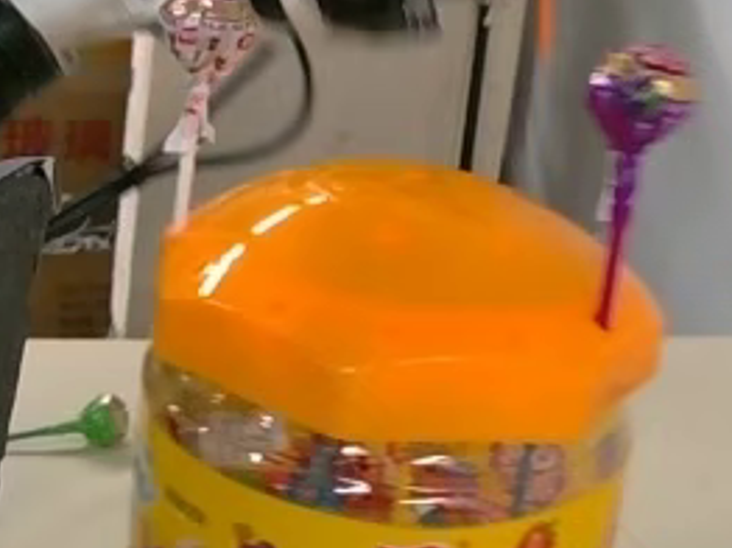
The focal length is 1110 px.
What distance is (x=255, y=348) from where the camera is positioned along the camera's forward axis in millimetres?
281

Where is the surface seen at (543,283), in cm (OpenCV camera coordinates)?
(4.8, 0.2, 30.0)

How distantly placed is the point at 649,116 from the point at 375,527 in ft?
0.40

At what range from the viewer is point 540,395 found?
0.28m

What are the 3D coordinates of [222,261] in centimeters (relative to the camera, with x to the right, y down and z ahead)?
(-3.8, -0.4, 29.8)

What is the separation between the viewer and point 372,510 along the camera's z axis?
11.06 inches

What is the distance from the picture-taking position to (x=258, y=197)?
0.32 metres

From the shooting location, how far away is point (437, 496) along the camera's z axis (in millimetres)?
283

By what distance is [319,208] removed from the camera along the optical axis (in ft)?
1.01

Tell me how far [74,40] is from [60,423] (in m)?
0.22

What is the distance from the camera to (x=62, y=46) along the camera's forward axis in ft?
1.41

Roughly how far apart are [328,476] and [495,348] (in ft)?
0.17

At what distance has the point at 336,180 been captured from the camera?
32.5 centimetres

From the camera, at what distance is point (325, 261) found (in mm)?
290

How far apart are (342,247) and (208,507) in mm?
75

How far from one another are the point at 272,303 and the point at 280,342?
0.01 metres

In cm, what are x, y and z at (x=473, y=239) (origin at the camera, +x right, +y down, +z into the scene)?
(3.0, -1.0, 30.4)
